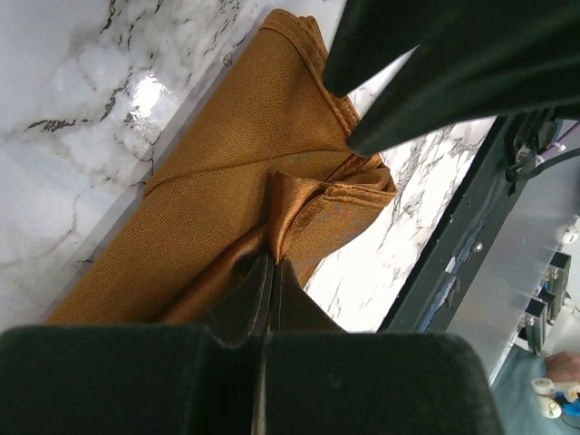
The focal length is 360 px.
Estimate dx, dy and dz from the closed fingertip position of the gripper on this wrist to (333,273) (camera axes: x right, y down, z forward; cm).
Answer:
(3.0, 1.1, 5.5)

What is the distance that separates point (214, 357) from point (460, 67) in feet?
0.205

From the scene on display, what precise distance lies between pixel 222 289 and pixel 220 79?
7.5cm

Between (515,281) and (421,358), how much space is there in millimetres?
614

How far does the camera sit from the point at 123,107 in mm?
103

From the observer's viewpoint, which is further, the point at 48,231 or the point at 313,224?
the point at 313,224

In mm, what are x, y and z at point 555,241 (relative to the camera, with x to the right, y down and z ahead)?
(496, 37, 663)

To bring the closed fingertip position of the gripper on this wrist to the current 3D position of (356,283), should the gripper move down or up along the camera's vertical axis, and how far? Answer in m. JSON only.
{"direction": "down", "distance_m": 0.020}

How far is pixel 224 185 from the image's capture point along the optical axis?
124 mm

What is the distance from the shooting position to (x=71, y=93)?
3.66 inches

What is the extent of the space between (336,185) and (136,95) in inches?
3.00

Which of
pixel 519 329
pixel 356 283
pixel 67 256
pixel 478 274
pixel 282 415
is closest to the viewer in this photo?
pixel 282 415

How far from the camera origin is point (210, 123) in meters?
0.116

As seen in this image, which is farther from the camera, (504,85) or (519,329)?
(519,329)

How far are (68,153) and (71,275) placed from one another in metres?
0.037

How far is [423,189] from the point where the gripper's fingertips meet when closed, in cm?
14.4

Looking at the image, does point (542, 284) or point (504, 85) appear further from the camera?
point (542, 284)

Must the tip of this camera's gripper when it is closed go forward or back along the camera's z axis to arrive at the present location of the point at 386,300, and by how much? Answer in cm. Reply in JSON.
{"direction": "forward", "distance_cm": 11.4}

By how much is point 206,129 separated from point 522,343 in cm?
97.8

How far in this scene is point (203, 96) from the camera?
118 mm

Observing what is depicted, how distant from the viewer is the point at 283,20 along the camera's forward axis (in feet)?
0.396

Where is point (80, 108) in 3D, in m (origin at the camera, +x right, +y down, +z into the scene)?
(-0.058, -0.031, 0.096)

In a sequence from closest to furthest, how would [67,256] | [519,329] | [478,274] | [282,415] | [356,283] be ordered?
[282,415] < [67,256] < [356,283] < [478,274] < [519,329]

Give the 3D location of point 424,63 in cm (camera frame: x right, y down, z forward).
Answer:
(2.6, -3.1, 7.0)

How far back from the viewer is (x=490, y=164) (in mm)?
323

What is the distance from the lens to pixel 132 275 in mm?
114

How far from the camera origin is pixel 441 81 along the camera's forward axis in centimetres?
6.8
